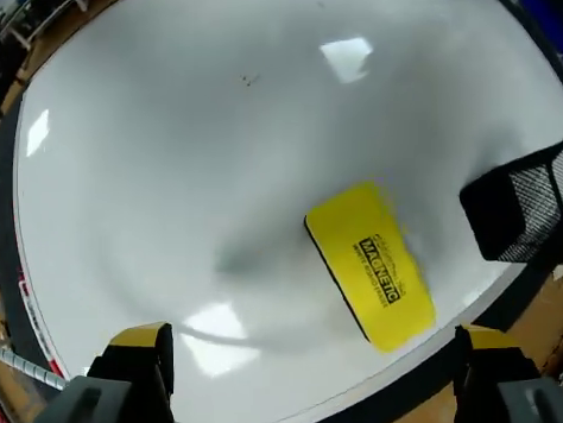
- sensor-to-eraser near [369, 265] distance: 14 cm
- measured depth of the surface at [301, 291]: 17 cm
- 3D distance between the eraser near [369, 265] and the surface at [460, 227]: 10 cm
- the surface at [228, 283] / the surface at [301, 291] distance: 5 cm
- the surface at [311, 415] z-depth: 15 cm
